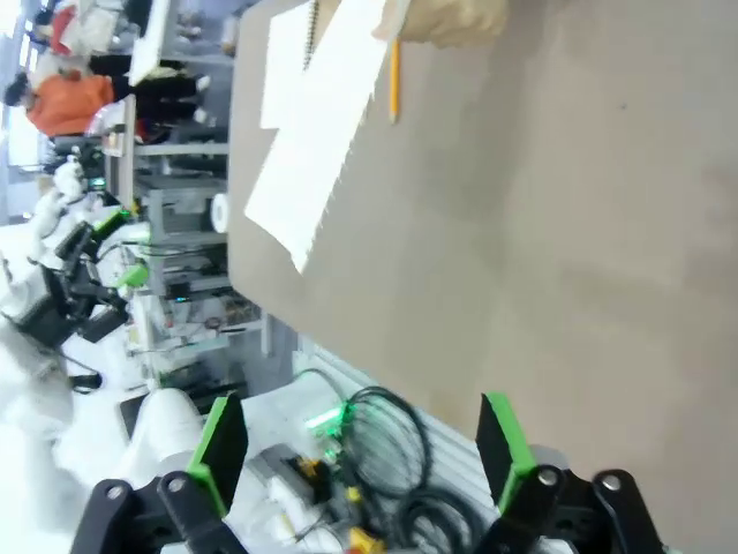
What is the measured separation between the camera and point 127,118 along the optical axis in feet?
5.72

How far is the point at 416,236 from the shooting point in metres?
0.46

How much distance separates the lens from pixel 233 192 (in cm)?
81.5

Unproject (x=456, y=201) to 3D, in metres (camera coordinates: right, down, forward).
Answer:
(0.088, -0.086, 0.412)

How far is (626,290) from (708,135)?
0.14 m

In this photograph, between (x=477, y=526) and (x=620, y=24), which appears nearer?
(x=620, y=24)

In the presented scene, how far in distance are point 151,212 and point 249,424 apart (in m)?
1.80

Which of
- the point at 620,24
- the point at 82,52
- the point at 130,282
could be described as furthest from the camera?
the point at 82,52

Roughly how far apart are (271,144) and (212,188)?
186.6 centimetres

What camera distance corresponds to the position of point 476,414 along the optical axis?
0.43 meters

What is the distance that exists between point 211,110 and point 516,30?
10.893ft

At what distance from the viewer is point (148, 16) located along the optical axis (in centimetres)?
138.7

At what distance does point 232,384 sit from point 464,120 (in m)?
3.53

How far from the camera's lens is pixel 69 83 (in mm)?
2283

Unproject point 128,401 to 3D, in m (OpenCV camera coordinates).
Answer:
(-1.922, 0.910, 2.876)

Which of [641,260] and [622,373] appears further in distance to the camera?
[622,373]

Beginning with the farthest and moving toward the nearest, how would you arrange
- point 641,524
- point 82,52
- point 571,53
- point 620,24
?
point 82,52 > point 571,53 > point 620,24 > point 641,524

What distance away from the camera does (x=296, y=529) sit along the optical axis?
1.06 meters

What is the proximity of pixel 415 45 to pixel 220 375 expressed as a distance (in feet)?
12.24

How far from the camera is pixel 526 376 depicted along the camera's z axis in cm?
37.9

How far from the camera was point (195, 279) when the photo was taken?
2.42 metres

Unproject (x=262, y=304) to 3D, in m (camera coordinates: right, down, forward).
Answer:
(-0.204, 0.033, 0.781)

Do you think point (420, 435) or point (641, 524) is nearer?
point (641, 524)
